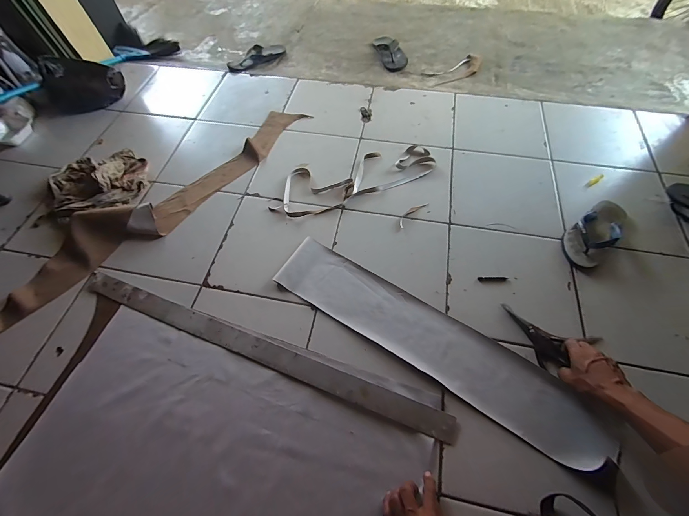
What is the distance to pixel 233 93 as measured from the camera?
3.616ft

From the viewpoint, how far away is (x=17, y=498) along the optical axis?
51.8 centimetres

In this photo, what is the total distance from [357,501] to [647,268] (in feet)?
2.70

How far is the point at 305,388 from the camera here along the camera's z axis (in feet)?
2.01

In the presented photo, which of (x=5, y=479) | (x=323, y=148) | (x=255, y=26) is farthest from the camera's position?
(x=255, y=26)

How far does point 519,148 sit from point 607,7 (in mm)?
1736

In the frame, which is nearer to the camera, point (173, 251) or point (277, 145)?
point (173, 251)

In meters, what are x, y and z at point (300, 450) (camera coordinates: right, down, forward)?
(-0.084, 0.369, 0.560)

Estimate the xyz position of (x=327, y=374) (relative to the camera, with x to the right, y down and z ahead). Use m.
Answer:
(-0.036, 0.246, 0.616)

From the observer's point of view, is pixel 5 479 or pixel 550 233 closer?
pixel 5 479

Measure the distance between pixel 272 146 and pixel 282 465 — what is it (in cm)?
86.3

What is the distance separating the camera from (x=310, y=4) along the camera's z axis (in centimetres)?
148.0

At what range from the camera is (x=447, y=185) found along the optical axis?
34.04 inches

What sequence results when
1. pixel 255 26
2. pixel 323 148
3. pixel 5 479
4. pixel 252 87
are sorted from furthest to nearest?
pixel 255 26 → pixel 252 87 → pixel 323 148 → pixel 5 479

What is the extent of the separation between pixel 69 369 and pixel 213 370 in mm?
318

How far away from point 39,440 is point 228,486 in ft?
1.27

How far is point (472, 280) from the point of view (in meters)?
0.71

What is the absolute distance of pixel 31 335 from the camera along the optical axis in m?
0.68

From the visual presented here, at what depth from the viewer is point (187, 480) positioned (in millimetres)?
532

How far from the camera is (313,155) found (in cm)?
93.9

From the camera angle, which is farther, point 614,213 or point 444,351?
point 614,213

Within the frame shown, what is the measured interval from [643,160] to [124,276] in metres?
1.50

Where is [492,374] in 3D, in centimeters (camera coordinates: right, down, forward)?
(30.8, 24.2, 61.0)
